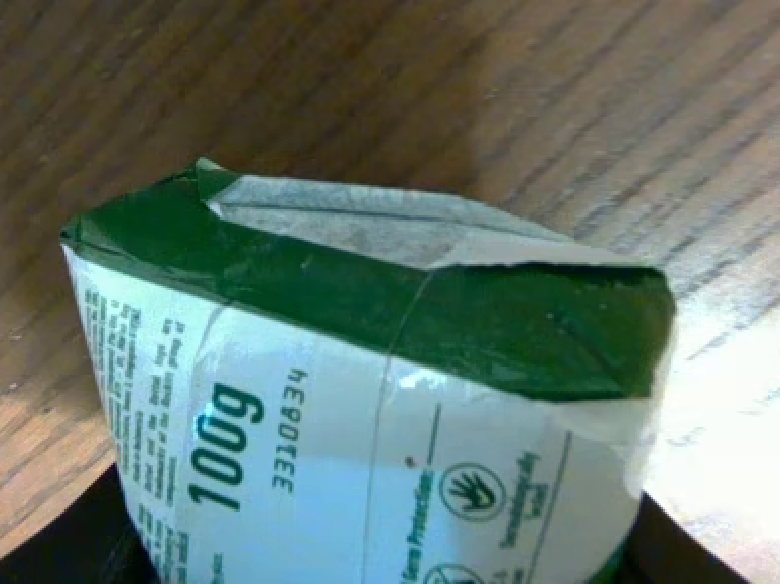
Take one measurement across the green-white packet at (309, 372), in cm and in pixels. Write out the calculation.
Actual size ~ 4.7 cm
Edge pixels: (95, 372), (654, 372)
Apparent size = 654 - 95 = 559 px
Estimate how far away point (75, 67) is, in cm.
8.1
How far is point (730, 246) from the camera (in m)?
0.085
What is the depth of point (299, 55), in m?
0.079
